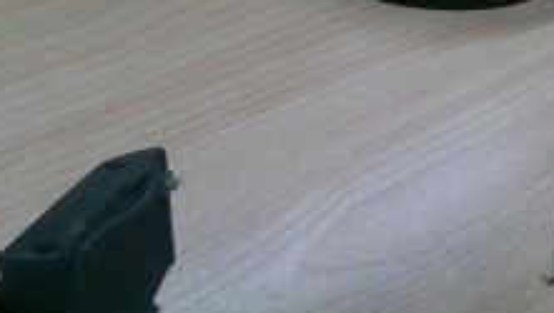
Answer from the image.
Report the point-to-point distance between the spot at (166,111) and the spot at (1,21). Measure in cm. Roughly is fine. 8 cm
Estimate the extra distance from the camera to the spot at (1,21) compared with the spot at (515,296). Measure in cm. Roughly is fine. 7 cm
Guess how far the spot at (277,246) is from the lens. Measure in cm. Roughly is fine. 15 cm
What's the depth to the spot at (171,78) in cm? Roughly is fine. 19 cm
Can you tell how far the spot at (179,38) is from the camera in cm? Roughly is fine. 20 cm
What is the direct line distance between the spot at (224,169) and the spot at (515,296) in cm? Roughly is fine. 9 cm
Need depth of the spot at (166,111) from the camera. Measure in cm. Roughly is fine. 18 cm
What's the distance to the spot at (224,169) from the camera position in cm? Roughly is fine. 16 cm
